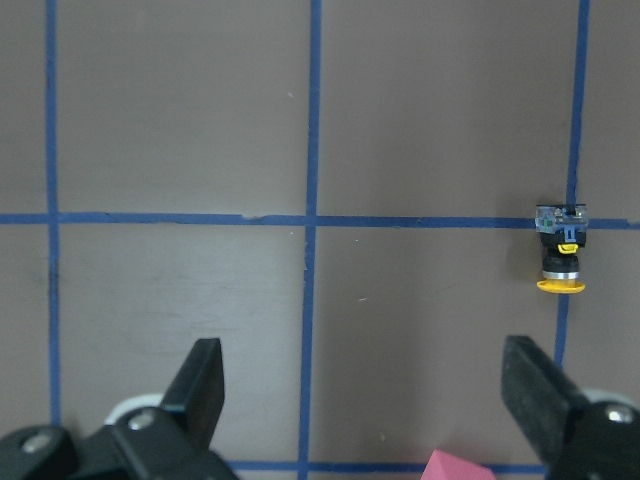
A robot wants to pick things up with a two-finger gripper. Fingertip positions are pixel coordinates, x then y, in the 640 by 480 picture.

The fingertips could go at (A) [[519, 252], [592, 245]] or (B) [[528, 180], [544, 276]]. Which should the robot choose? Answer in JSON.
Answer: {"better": "A", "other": "finger_hits_object"}

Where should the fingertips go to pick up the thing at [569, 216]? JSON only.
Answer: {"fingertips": [[547, 295], [569, 197]]}

